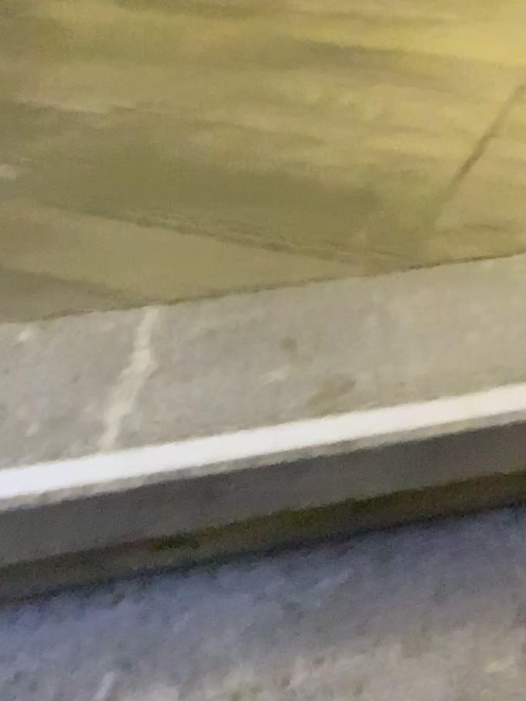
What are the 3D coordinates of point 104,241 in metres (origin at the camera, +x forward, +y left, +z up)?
(1.68, 0.22, 0.15)

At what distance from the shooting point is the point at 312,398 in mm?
1348

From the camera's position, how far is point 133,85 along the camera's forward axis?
2.26 meters

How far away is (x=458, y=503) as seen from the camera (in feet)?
4.68

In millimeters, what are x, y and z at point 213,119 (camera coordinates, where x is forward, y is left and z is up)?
(2117, 83, 390)

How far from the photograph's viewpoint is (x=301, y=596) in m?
1.30

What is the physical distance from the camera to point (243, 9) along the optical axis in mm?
2774

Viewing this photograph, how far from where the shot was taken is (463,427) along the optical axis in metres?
1.33

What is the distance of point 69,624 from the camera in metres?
1.24

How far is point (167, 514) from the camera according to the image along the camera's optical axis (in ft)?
4.03

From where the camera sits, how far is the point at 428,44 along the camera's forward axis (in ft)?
8.48

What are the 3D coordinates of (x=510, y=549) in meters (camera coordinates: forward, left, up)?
(1.38, -0.27, -0.22)

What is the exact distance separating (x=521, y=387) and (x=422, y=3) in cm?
172
